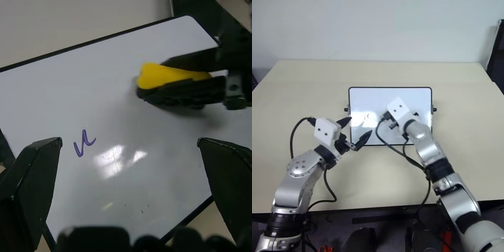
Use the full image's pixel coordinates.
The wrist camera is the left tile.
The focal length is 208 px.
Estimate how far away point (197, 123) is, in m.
0.198
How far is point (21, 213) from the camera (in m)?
0.062
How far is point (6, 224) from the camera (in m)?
0.061
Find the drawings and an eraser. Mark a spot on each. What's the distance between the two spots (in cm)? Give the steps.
Drawings: pixel (84, 141), depth ≈ 16.5 cm
Eraser: pixel (169, 76), depth ≈ 18.5 cm
Difference in the image plane ≈ 9.2 cm
Depth difference = 18.5 − 16.5 = 2.0 cm
Distance = √(difference in the image plane² + depth difference²) = √(9.2² + 2.0²) = 9.4 cm
